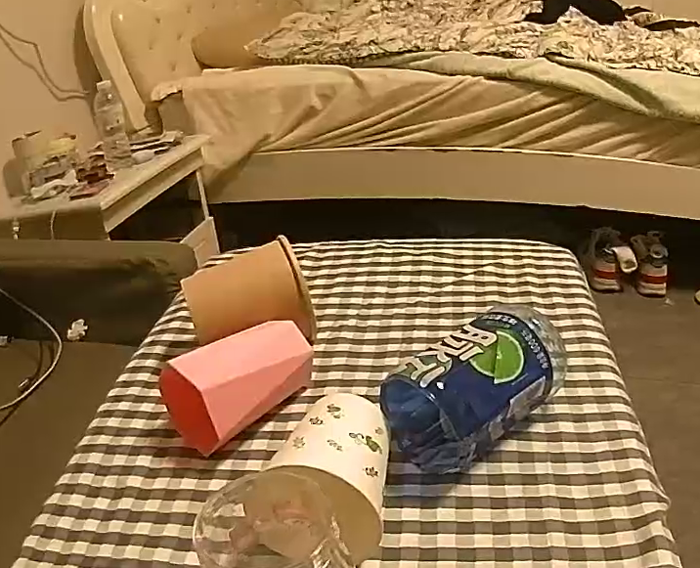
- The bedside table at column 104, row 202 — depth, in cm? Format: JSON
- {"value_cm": 113.8}
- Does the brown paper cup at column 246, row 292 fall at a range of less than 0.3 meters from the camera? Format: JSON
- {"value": false}
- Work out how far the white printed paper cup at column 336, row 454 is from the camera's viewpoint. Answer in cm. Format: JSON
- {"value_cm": 28.5}
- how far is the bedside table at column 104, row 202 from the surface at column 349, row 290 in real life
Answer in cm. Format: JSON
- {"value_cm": 78.0}
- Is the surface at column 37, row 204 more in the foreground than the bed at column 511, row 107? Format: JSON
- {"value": true}
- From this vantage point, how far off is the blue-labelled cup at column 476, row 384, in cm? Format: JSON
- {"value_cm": 32.9}
